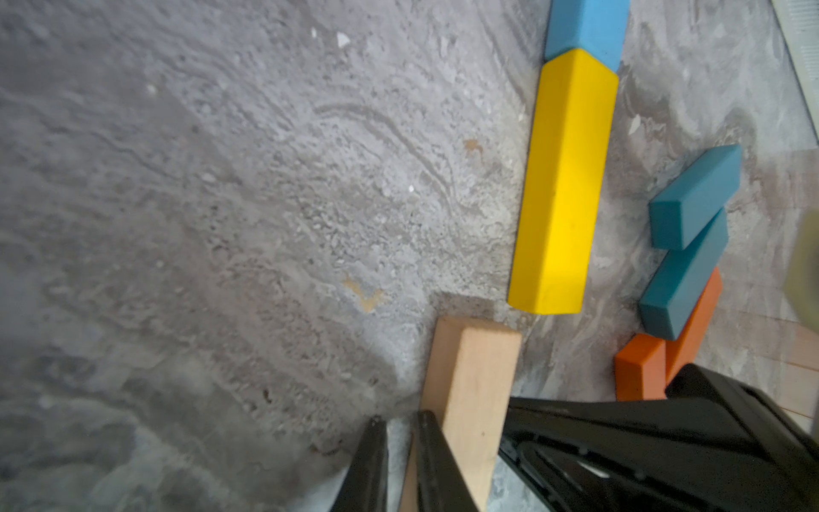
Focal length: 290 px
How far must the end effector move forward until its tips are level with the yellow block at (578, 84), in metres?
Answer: 0.054 m.
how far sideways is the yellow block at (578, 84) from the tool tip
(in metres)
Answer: Right: 0.062 m.
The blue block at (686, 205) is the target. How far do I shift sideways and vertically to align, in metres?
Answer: Right: 0.158 m / up: 0.043 m.
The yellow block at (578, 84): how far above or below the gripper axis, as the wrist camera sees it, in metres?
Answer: Up: 0.095 m.
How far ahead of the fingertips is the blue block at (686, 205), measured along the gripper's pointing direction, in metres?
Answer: 0.093 m.
